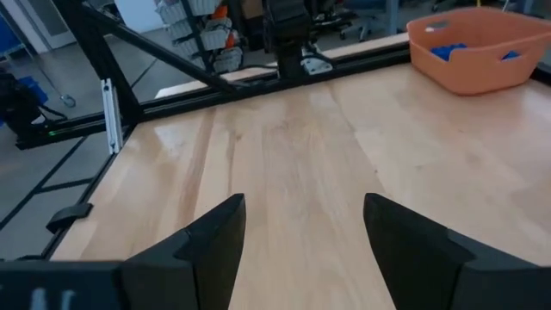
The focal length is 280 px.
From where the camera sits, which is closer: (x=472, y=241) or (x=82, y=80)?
(x=472, y=241)

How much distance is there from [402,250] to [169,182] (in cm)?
38.8

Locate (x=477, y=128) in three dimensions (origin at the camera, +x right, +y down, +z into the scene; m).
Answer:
(0.266, -0.037, 0.367)

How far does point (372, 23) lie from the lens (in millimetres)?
3464

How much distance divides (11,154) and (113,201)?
341.0cm

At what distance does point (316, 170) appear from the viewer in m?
0.37

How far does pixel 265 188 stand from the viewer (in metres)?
0.36

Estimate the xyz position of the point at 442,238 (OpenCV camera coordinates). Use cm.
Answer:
(4.1, 2.0, 6.8)

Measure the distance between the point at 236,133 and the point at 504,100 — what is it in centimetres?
41.5

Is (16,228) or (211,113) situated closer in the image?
(211,113)

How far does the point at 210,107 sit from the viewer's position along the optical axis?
0.60 m

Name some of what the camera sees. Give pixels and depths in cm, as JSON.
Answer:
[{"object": "wooden desk", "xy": [293, 155], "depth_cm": 40.5}]

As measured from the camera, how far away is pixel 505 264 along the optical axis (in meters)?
0.06

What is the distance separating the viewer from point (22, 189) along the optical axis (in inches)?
86.16

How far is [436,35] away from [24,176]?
3099 millimetres

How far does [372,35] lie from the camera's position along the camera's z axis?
10.577ft

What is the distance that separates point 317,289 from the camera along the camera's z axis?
0.805 ft

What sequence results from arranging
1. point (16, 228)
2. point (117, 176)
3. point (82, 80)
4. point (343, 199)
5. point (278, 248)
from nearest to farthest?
point (278, 248) < point (343, 199) < point (117, 176) < point (16, 228) < point (82, 80)
